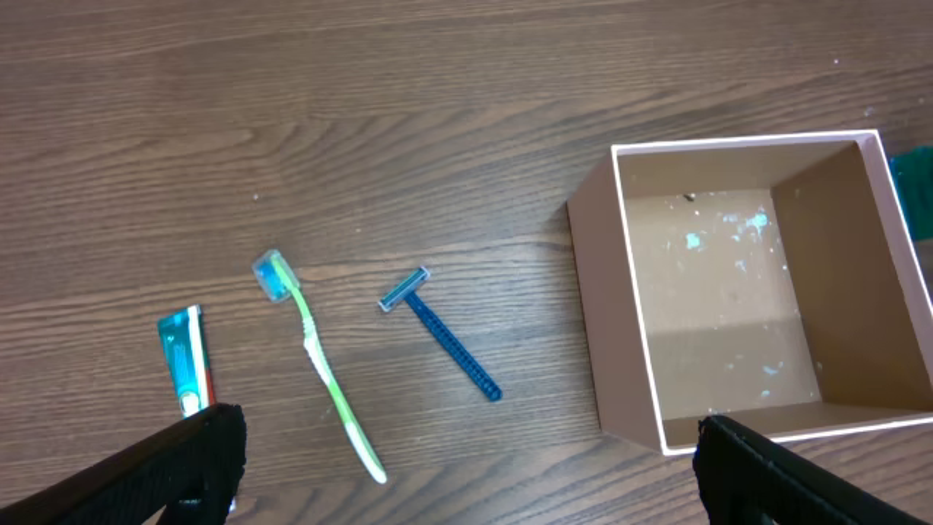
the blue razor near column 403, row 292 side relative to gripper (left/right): left
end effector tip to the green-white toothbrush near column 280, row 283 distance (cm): 29.6
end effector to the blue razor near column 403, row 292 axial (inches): 9.4
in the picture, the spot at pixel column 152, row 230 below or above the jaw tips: above
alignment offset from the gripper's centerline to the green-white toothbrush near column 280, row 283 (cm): left: 14.1, down: 9.8
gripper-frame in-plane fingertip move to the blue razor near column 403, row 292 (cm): left: 4.9, down: 10.3
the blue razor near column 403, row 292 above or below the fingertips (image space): above
